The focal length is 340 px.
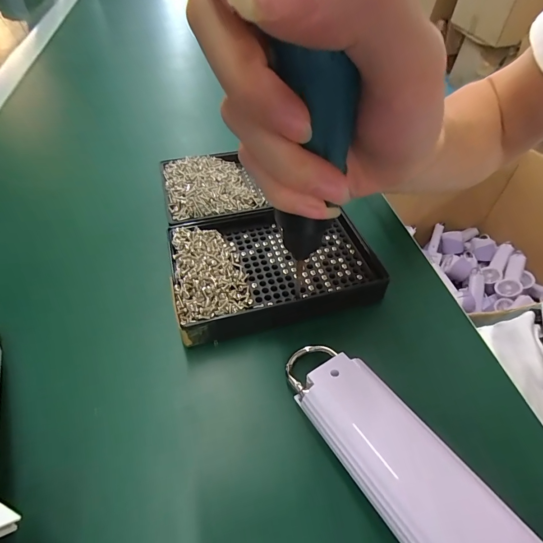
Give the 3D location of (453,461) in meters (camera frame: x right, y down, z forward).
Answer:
(0.076, 0.079, 0.141)

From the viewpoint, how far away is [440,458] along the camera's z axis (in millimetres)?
142

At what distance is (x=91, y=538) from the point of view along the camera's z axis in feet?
1.432

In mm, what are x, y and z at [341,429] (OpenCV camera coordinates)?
(31, 71, 152)

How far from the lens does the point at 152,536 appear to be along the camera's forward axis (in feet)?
1.564

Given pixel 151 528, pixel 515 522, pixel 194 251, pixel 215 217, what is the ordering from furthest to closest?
pixel 151 528 > pixel 215 217 > pixel 194 251 > pixel 515 522

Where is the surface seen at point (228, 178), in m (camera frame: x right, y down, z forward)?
(-0.037, -0.079, 0.289)

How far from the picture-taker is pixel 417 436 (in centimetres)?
14.9

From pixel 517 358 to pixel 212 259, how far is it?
0.276 metres

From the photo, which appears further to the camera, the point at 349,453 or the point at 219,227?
the point at 219,227

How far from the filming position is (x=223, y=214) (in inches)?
10.05

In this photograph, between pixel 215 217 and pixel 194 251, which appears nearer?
pixel 194 251

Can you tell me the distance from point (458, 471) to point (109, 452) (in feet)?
1.724

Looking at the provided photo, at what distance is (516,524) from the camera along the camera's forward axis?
122 millimetres

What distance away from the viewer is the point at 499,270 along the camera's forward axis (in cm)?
99.0

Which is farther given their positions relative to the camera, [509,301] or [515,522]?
[509,301]

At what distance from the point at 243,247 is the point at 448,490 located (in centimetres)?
17.7

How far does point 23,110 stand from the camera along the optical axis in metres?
0.431

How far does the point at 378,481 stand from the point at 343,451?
0.017 m

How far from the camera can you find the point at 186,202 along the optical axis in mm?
255

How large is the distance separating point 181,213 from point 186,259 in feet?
0.162

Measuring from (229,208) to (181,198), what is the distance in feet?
0.121

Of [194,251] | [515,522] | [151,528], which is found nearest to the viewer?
[515,522]
